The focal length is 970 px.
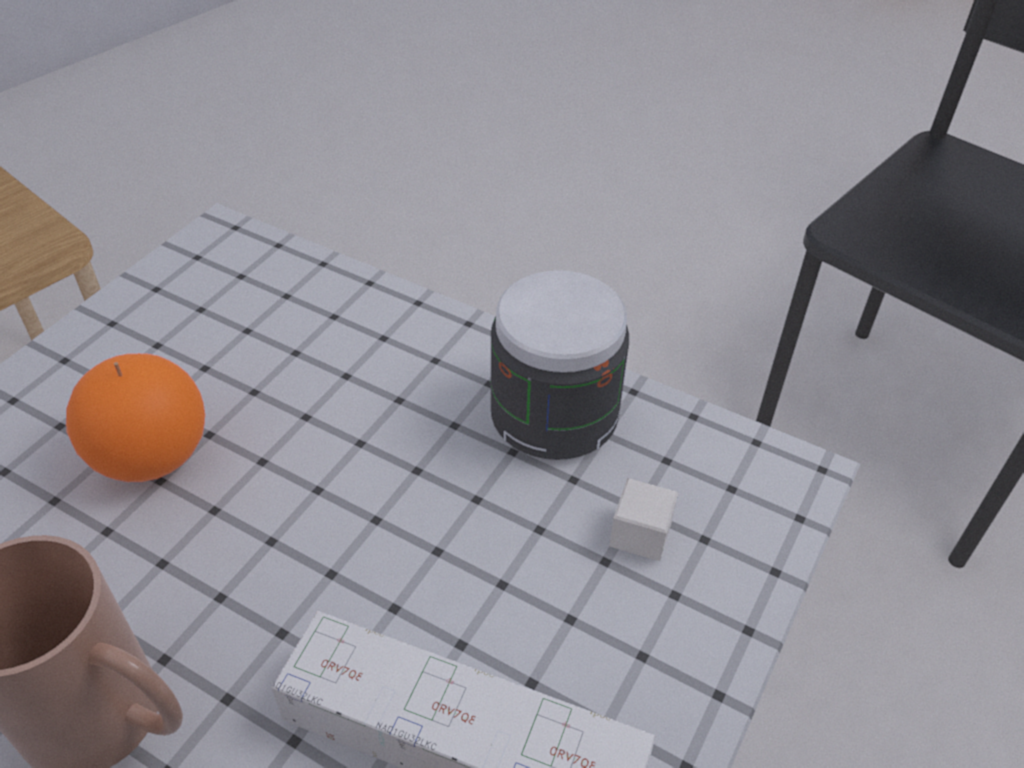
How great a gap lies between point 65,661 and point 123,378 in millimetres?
206

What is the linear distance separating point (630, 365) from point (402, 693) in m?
1.43

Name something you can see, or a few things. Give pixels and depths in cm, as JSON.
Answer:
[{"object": "cube", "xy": [643, 519], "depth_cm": 58.0}, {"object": "jar", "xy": [558, 364], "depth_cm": 58.6}]

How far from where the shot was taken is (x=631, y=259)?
6.925 feet

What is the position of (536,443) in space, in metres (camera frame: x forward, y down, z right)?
(0.636, 0.039, 0.016)

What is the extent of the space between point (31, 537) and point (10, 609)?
0.165 ft

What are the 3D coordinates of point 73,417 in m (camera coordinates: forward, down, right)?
(0.590, 0.020, -0.266)

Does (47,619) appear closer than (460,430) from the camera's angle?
Yes

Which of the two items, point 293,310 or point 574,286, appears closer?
point 574,286

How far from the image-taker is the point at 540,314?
606mm

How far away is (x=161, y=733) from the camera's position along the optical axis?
0.48 meters

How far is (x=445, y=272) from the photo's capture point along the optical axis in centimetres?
207.1

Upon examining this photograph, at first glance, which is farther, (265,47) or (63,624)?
(265,47)

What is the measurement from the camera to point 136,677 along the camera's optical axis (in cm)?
44.5

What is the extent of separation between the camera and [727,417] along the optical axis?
2.236 ft

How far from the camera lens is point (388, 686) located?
49.8 centimetres

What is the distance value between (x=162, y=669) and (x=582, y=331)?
1.019 feet

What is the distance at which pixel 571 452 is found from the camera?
64.1 cm
